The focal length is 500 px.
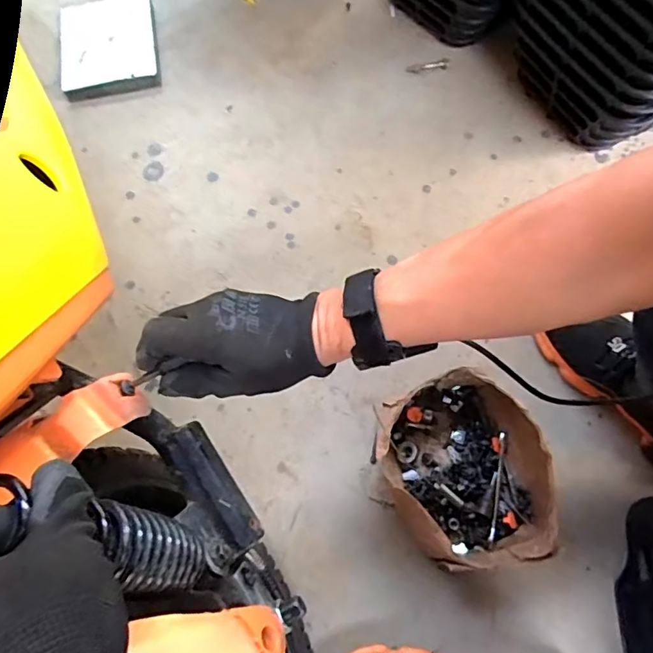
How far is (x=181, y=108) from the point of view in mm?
814

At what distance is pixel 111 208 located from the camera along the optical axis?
2.473 ft

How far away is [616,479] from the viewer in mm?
607

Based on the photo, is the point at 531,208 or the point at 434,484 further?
the point at 434,484

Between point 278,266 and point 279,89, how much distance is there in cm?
31.8

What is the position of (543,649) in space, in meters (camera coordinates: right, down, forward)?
(0.240, 0.358, 0.550)

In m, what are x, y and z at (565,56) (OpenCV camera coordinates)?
(0.312, -0.352, 0.650)

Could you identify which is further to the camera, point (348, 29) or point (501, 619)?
point (348, 29)

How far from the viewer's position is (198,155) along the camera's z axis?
79.0cm

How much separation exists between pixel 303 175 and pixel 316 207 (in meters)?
0.060

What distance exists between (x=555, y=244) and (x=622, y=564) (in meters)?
0.484

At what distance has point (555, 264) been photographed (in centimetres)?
28.4

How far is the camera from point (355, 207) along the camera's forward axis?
743mm

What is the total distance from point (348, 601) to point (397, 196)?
1.793ft

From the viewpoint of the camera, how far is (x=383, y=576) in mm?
582

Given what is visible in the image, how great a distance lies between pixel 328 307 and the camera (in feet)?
1.165

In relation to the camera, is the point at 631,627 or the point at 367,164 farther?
the point at 367,164

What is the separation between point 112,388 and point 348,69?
682 mm

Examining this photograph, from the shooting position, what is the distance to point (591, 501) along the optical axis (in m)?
0.605

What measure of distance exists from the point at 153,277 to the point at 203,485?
0.423 metres

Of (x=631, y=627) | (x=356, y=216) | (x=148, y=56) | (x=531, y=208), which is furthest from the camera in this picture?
(x=148, y=56)

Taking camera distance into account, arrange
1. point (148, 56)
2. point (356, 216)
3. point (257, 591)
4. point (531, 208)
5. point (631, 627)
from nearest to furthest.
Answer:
1. point (531, 208)
2. point (257, 591)
3. point (631, 627)
4. point (356, 216)
5. point (148, 56)

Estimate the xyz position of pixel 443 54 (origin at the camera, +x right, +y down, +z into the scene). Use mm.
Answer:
(194, -451, 828)
